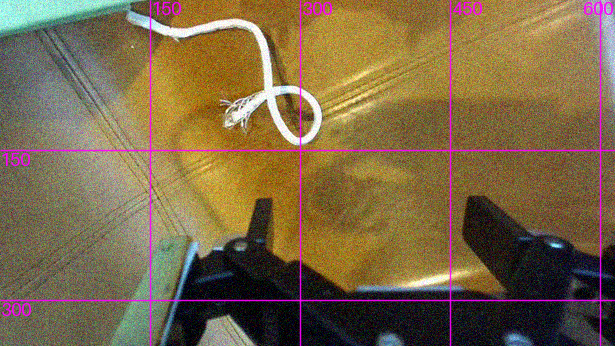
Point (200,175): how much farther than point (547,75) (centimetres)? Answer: 6.0 cm
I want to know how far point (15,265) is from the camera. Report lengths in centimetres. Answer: 23.0 cm
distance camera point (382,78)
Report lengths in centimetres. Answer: 28.4 cm
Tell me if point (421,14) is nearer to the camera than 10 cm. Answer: no
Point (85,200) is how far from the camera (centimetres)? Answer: 27.4 cm
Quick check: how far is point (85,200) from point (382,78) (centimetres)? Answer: 25.3 cm
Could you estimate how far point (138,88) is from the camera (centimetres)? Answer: 30.4 cm
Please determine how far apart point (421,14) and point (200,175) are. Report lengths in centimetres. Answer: 23.1 cm
